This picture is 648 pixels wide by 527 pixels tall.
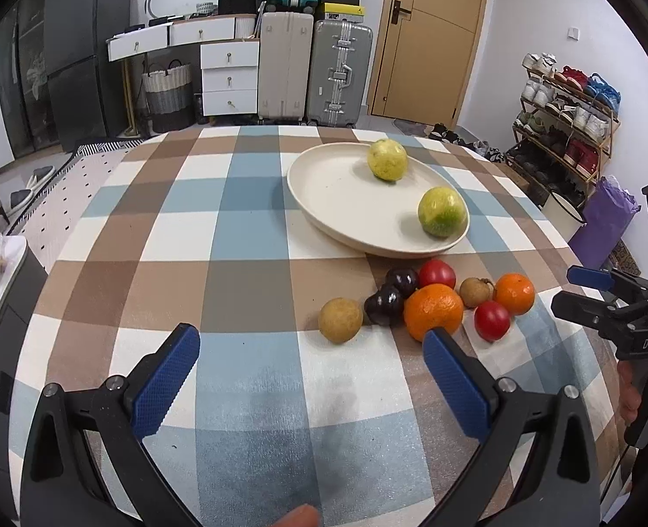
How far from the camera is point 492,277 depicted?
301mm

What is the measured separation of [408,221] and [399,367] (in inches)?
7.87

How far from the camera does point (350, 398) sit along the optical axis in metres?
0.191

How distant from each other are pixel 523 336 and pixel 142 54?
2488mm

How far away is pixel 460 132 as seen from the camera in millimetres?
2519

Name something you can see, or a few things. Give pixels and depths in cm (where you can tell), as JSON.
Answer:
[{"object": "cream plate", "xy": [335, 194], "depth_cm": 35.8}, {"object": "shoe rack", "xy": [569, 119]}]

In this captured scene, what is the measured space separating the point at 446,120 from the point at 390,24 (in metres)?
1.292

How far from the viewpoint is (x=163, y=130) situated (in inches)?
66.94

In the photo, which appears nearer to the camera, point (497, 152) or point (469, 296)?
point (469, 296)

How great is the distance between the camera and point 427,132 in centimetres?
236.7

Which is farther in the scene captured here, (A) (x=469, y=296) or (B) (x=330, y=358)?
(A) (x=469, y=296)

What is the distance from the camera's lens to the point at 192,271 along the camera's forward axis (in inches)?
9.69

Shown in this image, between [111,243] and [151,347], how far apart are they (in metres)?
0.156

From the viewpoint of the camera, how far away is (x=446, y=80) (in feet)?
7.045

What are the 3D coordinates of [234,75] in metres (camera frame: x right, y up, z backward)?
(-0.626, 1.346, -1.493)

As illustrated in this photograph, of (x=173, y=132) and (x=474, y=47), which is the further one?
(x=474, y=47)

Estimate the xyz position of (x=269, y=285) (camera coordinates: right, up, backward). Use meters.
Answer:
(-0.052, -0.021, -0.251)

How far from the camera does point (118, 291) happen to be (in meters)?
0.212
